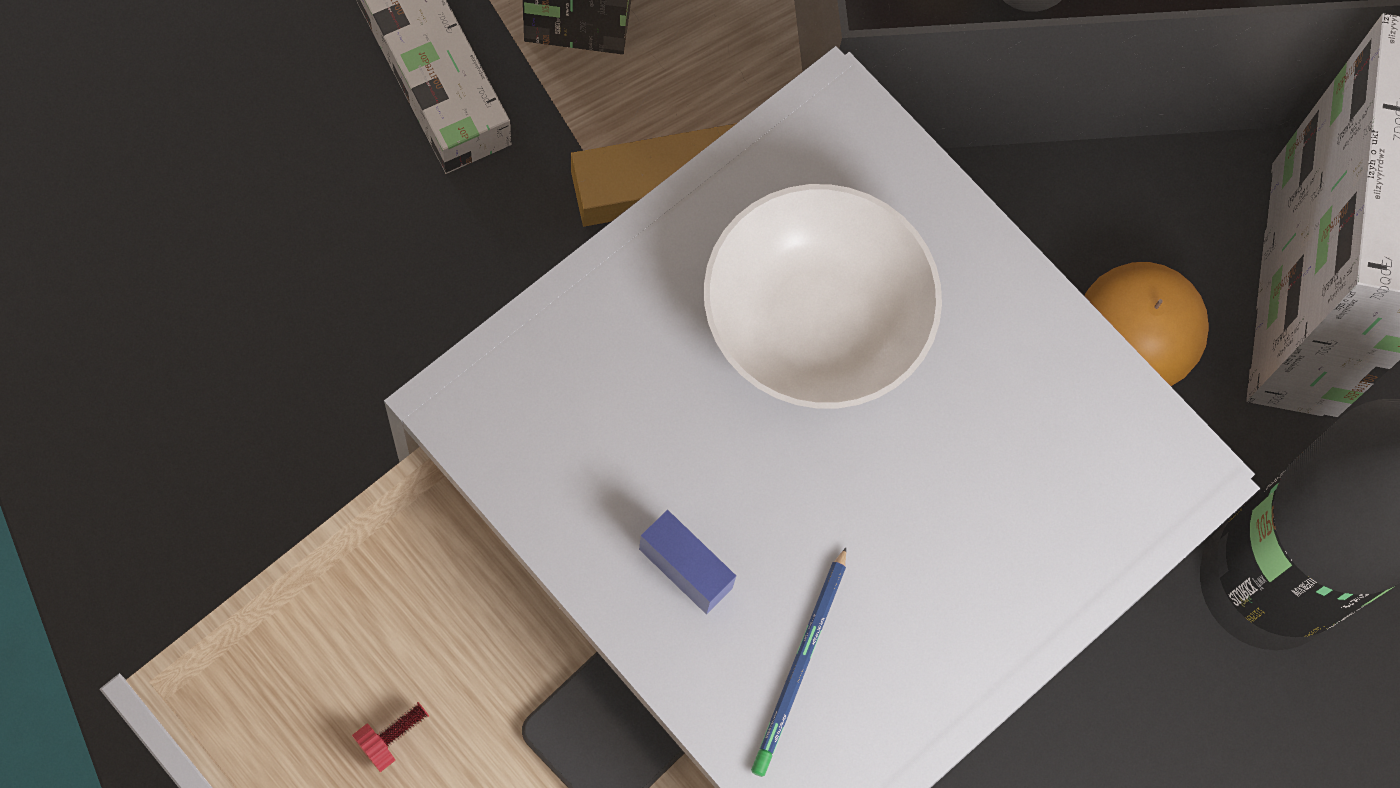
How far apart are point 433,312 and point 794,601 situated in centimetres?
40.4

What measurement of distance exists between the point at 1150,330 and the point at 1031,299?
0.722 feet

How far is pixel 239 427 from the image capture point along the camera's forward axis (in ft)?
4.617

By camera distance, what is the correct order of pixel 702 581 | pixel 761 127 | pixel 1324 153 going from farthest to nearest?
pixel 1324 153 > pixel 761 127 > pixel 702 581

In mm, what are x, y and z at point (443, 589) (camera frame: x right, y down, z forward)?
(-135, 103, 1202)

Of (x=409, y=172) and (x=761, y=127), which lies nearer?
(x=761, y=127)

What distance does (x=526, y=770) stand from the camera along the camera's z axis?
3.857ft

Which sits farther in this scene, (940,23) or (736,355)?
(940,23)

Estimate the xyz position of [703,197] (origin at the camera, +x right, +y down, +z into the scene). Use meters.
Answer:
(0.002, -0.102, 1.194)

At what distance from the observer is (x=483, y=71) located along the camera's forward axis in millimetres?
1447

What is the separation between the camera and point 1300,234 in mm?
1390

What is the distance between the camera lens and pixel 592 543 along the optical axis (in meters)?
1.134

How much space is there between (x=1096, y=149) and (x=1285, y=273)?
0.159 meters

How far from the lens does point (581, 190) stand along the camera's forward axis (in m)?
1.434

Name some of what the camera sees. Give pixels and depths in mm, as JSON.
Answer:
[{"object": "box", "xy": [1334, 242], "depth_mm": 1308}, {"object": "bowl", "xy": [822, 296], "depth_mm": 1176}]

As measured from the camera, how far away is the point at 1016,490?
3.788ft

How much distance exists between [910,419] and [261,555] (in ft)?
1.446

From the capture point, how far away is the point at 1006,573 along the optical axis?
3.744ft
